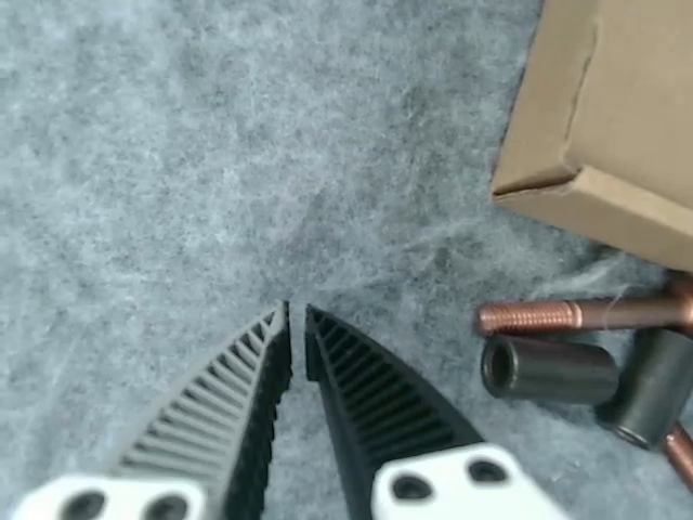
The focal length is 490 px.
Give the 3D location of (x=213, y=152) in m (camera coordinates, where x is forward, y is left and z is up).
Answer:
(0.137, 0.036, 0.030)

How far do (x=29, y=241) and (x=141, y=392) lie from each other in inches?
1.94

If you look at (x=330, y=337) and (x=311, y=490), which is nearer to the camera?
(x=330, y=337)

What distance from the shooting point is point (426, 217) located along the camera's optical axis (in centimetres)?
14.5

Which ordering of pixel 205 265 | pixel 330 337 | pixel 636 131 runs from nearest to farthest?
1. pixel 330 337
2. pixel 205 265
3. pixel 636 131

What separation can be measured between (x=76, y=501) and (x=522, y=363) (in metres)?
0.107

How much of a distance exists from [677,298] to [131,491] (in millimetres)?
153

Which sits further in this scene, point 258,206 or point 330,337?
point 258,206

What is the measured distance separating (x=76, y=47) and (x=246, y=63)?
4.5 cm

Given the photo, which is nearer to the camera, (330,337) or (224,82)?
(330,337)

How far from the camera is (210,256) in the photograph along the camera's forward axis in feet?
0.443

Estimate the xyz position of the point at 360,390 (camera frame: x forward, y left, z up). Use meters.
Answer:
(0.098, -0.003, -0.026)

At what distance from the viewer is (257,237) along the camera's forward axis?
137 mm

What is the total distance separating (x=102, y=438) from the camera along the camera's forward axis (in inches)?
5.08

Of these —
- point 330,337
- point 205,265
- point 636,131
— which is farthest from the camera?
point 636,131

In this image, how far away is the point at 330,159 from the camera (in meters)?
0.141

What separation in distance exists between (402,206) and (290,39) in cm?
5.8

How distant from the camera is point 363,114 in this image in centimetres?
14.4

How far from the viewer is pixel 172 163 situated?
0.442 feet

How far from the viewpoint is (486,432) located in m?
0.145

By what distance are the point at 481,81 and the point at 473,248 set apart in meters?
0.051

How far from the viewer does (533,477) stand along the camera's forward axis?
0.146 metres

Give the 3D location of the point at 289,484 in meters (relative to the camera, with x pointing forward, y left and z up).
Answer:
(0.136, 0.015, -0.062)
